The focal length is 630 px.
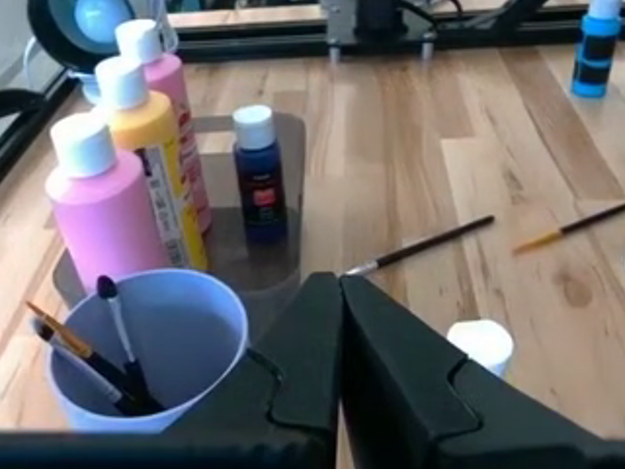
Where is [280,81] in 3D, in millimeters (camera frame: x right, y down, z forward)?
(-38, -176, 718)

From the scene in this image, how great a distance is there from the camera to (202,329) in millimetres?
280

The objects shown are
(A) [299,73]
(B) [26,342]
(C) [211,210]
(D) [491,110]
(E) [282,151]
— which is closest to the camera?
(B) [26,342]

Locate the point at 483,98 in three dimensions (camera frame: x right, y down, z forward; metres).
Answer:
(0.174, -0.139, 0.648)

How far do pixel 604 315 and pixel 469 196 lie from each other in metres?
0.148

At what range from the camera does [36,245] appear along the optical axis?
50.7 cm

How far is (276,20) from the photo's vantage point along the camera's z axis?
812 millimetres

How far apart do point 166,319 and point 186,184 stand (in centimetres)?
14.9

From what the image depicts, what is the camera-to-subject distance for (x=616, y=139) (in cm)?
57.0

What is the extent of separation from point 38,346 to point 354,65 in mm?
479

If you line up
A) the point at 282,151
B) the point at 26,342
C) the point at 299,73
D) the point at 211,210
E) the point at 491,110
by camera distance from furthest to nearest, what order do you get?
the point at 299,73
the point at 491,110
the point at 211,210
the point at 282,151
the point at 26,342

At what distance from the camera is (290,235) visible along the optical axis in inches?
19.41

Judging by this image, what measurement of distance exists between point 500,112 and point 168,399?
46.0 centimetres

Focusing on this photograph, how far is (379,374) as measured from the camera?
0.250ft

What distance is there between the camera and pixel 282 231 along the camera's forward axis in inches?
19.04

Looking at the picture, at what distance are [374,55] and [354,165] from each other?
9.45 inches

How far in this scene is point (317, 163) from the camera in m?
0.577

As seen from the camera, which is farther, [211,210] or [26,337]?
[211,210]

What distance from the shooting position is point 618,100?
0.628 meters

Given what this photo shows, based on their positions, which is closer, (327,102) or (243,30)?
(327,102)

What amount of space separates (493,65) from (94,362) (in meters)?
0.593

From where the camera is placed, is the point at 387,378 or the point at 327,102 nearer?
the point at 387,378

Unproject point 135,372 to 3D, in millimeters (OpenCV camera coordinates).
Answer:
(-77, 59, 272)
